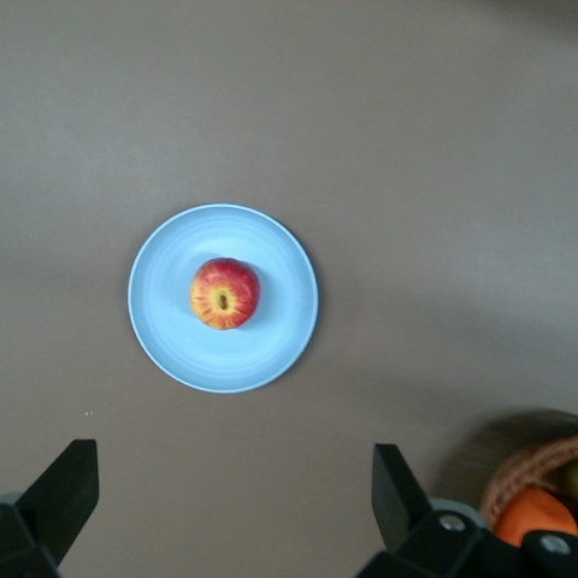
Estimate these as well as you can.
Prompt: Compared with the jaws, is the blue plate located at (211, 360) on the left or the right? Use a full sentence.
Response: To bring the tool in line with the blue plate located at (211, 360), nudge it left.

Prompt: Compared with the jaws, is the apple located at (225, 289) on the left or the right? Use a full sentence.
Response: To bring the tool in line with the apple located at (225, 289), nudge it left.

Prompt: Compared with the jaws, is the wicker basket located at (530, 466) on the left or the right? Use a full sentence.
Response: To bring the tool in line with the wicker basket located at (530, 466), nudge it right.

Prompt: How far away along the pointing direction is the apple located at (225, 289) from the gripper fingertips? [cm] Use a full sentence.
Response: To be level with the apple located at (225, 289), the gripper must still advance 28 cm.

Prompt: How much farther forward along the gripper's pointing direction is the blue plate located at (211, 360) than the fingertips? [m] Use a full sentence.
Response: The along-axis distance from the fingertips to the blue plate located at (211, 360) works out to 0.34 m.

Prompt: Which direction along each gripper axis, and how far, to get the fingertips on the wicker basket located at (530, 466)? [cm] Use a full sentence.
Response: In the tool frame, the offset from the fingertips to the wicker basket located at (530, 466) is 26 cm right, 13 cm down and 27 cm forward.

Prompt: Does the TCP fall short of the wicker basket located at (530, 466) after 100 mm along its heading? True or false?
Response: True

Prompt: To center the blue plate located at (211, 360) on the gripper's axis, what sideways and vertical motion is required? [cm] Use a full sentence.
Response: Aligning the claw with the blue plate located at (211, 360) in the gripper's own frame takes 5 cm left and 4 cm down.

